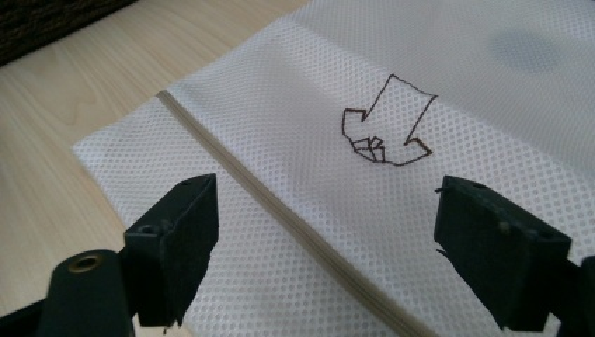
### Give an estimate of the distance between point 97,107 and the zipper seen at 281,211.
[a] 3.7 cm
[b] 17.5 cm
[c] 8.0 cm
b

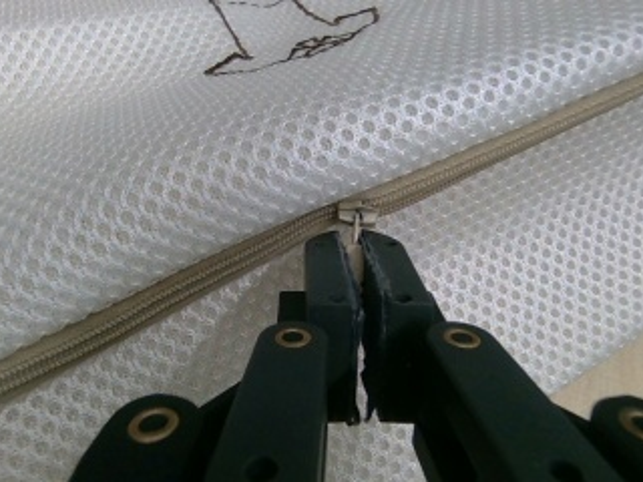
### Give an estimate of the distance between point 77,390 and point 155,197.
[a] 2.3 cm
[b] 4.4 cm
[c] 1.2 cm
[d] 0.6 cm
b

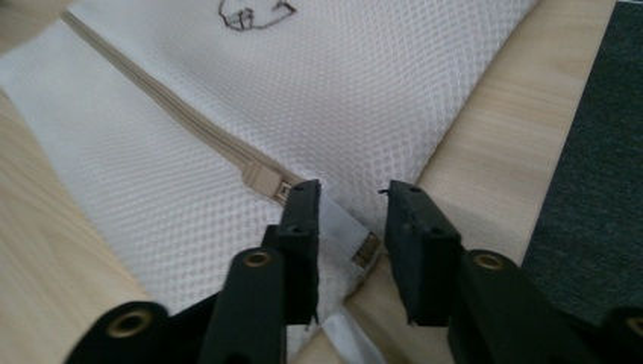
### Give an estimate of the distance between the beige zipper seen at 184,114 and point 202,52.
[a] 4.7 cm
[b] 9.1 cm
a

